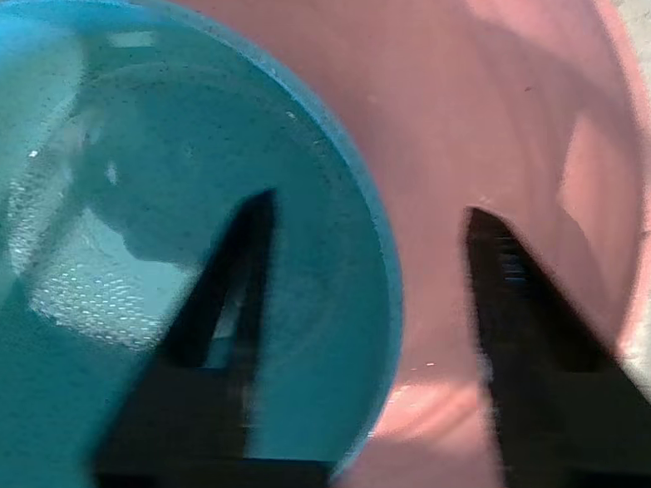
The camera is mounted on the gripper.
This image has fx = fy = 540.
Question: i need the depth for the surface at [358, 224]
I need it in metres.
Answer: 0.150 metres.

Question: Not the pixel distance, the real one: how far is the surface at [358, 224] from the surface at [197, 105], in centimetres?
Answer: 5.6 centimetres.

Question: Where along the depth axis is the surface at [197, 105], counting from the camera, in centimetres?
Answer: 15.2 centimetres.

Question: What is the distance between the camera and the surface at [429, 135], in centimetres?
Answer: 14.3 centimetres.

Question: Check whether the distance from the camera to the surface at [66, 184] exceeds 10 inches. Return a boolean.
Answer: False

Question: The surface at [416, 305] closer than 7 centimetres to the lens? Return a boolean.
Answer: False

